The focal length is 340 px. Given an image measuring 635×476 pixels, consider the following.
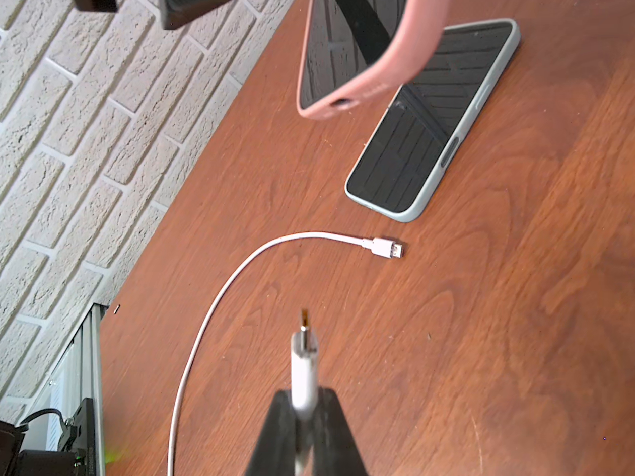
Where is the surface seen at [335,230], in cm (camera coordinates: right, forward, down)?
(1.4, 27.9, -0.7)

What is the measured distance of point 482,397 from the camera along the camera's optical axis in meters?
0.166

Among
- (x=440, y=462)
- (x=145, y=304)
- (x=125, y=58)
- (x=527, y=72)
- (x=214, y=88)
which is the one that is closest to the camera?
(x=440, y=462)

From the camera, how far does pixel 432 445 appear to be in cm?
17.3

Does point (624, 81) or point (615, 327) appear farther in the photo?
point (624, 81)

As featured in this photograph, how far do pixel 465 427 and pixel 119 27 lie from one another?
645 mm

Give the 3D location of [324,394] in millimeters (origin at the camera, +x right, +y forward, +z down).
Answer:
(2, 91, 38)

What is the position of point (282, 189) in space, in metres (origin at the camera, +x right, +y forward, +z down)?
(-0.038, 0.362, -0.050)

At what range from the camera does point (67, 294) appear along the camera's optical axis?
0.602 m

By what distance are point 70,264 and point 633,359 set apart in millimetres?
716

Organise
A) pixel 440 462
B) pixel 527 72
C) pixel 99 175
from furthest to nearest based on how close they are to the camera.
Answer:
pixel 99 175 > pixel 527 72 > pixel 440 462

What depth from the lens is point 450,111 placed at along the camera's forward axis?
9.33 inches

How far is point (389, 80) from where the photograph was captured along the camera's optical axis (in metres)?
0.088

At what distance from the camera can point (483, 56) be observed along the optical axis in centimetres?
23.5

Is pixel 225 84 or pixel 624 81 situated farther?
pixel 225 84

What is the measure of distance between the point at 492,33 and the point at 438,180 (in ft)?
0.361

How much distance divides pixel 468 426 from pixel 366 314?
82 mm

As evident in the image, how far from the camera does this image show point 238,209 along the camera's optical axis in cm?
41.0

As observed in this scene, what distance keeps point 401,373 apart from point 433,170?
12.1 cm

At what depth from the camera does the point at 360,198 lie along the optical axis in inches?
10.50

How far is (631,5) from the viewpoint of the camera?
0.189 m

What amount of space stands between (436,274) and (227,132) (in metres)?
0.440

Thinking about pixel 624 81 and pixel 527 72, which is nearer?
pixel 624 81
